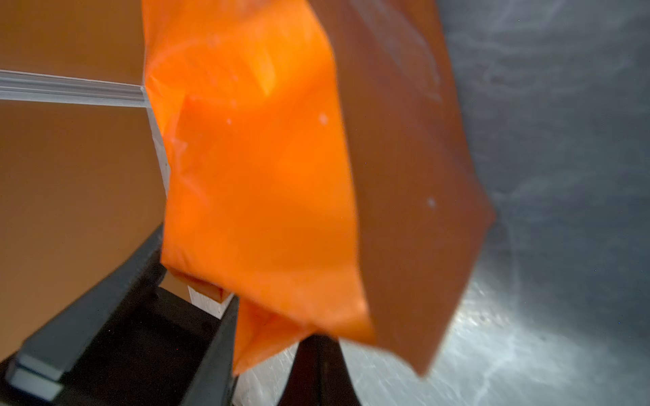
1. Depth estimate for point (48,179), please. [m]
0.519 m.
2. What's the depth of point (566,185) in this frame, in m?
0.072 m.
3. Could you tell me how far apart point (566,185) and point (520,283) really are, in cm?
3.6 cm.
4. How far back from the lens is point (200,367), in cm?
10.5 cm.
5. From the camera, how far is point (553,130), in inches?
2.8 in.
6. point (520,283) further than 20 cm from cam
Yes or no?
No.
